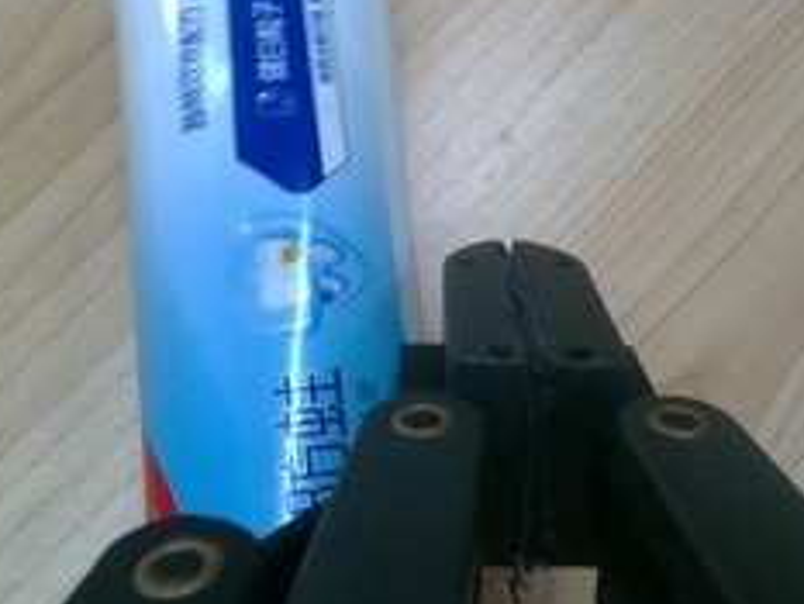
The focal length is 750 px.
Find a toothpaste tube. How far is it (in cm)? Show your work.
Pixel: (274, 257)
Endpoints: (132, 222), (404, 204)
Size in pixels = sqrt((404 - 132)**2 + (222 - 204)**2) = 273 px
Actual size ~ 3.8 cm
Distance from the camera = focal length * actual size / size in pixels = 750 * 3.8 / 273 = 10.4 cm
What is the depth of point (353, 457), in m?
0.070
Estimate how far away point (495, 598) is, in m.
0.115
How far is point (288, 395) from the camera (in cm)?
9.4
